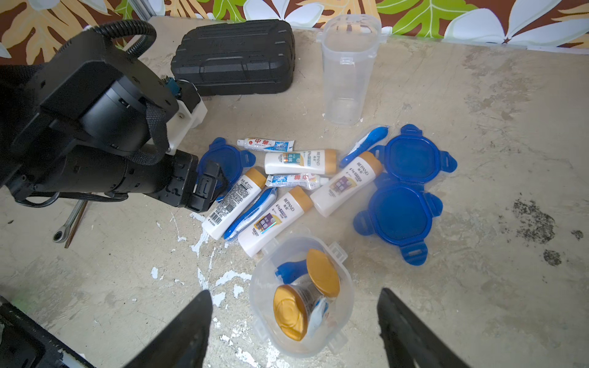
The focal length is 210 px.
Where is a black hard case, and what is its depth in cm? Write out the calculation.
Position in the image: (235, 56)
Endpoints: (231, 23), (234, 94)
Size in pixels = sqrt((234 - 231)**2 + (94 - 23)**2) = 71 px
True size ~ 14.2 cm
Distance from the camera = focal length * true size / size in pixels = 210 * 14.2 / 71 = 42.0 cm
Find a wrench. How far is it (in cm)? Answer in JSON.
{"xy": [68, 222], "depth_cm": 37.9}
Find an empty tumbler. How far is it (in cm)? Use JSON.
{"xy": [349, 70], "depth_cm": 27.5}
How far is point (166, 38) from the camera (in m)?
0.585
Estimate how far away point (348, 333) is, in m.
0.262
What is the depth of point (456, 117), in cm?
35.9
